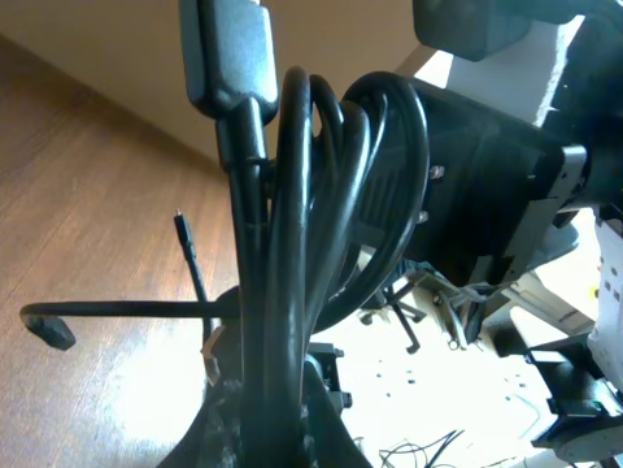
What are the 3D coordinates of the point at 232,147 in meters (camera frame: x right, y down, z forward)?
(-0.016, -0.018, 0.087)

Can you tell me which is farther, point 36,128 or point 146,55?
point 146,55

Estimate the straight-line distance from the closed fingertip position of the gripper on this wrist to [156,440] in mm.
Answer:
386

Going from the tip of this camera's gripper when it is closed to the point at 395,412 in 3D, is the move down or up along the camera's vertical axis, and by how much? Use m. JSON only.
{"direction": "down", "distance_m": 0.127}

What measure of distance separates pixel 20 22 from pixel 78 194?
0.381m

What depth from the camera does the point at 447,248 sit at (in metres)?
0.192

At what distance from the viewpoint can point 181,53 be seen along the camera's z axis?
0.734 metres

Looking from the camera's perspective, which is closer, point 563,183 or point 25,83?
point 563,183

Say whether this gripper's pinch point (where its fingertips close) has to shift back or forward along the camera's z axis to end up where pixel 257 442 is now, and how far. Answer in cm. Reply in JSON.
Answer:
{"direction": "back", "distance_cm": 2.0}

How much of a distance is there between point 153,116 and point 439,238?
0.744 metres

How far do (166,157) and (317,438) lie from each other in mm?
757

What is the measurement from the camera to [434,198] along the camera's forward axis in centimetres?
17.9

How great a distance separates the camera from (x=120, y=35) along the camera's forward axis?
70.7 centimetres

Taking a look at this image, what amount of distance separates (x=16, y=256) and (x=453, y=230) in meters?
0.457

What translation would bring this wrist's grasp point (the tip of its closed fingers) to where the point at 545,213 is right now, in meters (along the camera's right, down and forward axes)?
(0.100, -0.042, 0.078)

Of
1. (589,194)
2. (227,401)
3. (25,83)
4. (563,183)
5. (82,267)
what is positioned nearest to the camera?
(227,401)

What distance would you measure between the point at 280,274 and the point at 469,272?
0.129 meters

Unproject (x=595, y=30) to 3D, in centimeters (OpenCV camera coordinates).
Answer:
(12.7, -9.1, 19.9)

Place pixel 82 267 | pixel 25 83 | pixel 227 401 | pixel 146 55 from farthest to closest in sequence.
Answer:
1. pixel 146 55
2. pixel 25 83
3. pixel 82 267
4. pixel 227 401

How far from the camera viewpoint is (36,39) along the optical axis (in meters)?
0.700

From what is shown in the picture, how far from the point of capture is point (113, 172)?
62.9 centimetres

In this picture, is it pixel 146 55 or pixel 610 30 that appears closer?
pixel 610 30

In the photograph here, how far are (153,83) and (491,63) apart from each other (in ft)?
2.358

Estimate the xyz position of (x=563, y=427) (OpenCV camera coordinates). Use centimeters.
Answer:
(22.8, 17.5, 39.9)

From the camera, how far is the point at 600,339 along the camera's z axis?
1.260 feet

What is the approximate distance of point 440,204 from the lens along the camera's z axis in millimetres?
182

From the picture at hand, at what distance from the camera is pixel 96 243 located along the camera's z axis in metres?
0.519
